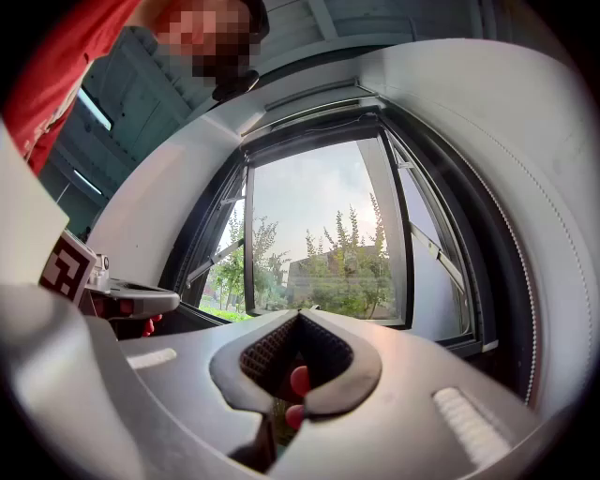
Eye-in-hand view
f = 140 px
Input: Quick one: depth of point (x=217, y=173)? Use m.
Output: 0.547 m
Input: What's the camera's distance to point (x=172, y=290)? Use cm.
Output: 32.9 cm
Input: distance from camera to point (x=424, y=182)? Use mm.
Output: 275 mm
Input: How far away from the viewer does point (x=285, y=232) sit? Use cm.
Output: 62.9 cm
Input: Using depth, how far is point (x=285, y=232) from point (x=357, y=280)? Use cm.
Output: 36.0 cm
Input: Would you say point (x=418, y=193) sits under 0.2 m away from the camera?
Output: No
